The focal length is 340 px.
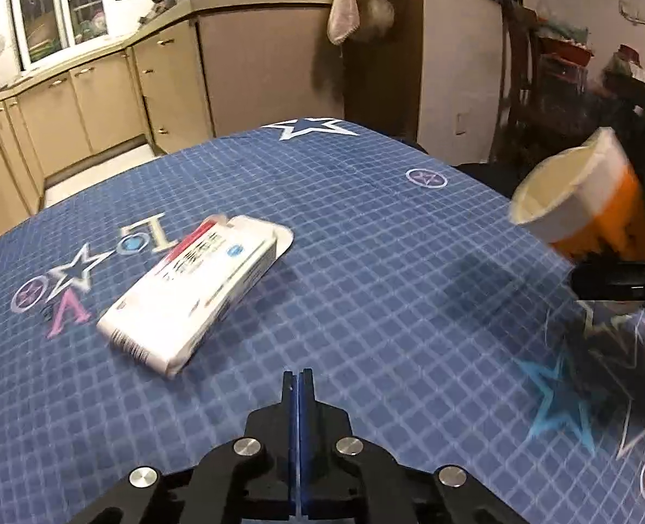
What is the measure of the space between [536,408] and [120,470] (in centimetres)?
20.9

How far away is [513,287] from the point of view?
20.3 cm

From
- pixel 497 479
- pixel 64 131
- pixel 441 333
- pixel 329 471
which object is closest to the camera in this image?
pixel 329 471

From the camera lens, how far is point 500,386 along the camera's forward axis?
5.78 inches

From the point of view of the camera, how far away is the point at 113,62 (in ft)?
5.23

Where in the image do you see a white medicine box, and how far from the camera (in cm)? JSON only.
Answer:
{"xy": [193, 292], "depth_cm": 17.5}

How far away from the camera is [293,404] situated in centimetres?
9.7

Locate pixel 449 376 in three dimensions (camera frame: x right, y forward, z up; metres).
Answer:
(0.066, 0.154, -0.057)

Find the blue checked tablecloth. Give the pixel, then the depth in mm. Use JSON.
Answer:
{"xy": [377, 275], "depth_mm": 211}

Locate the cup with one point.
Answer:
(584, 204)

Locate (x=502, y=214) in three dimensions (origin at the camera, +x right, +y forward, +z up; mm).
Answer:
(166, 272, 46)

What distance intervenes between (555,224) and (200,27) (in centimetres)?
96.1

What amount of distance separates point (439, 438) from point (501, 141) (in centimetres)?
165.1

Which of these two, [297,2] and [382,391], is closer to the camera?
[382,391]

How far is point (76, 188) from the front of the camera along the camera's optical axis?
1.65 m

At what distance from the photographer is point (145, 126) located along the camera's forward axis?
1.88 meters

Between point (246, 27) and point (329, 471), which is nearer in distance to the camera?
point (329, 471)

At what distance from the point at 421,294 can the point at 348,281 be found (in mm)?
47

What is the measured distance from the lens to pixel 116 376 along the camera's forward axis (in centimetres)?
15.1

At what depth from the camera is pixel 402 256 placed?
0.738 feet
